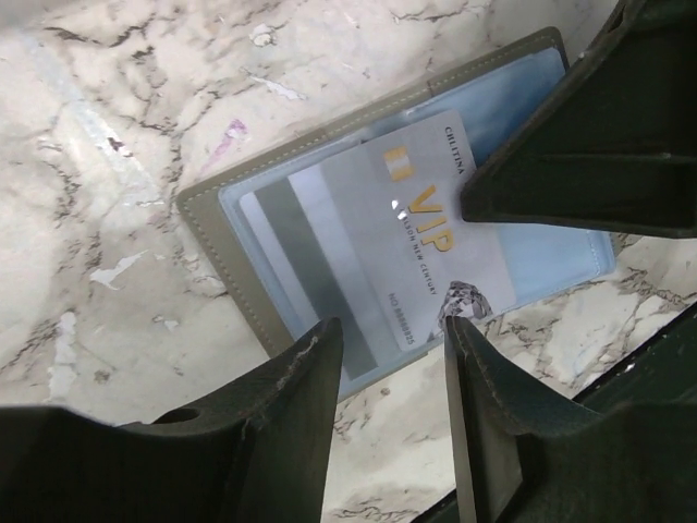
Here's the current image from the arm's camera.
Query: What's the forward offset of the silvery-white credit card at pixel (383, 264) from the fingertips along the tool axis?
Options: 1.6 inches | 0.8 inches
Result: 1.6 inches
